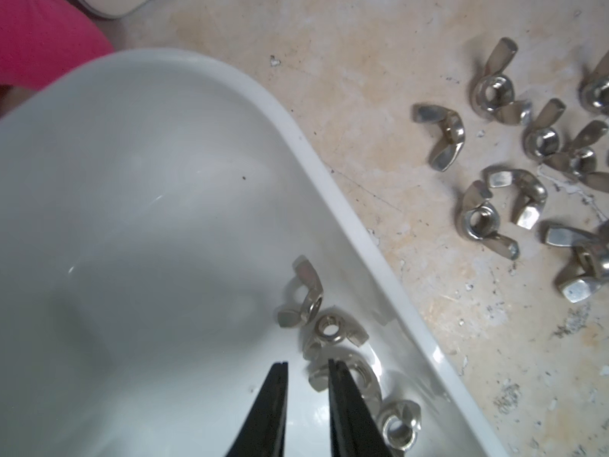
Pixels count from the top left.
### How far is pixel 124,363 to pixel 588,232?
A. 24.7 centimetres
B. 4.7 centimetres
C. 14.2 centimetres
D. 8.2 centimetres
A.

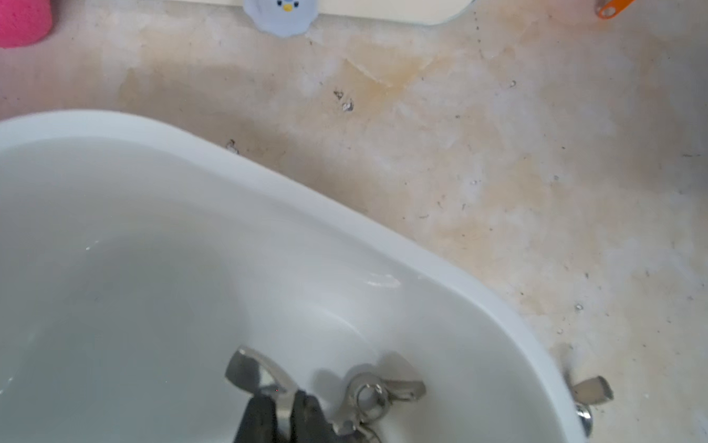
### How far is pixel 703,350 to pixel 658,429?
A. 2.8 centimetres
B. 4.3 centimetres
B.

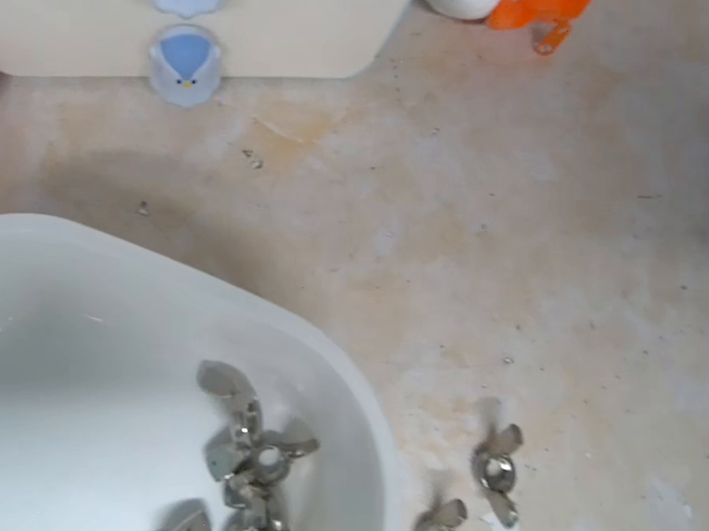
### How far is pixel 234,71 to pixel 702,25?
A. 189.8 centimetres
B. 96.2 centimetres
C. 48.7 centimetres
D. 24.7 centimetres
D.

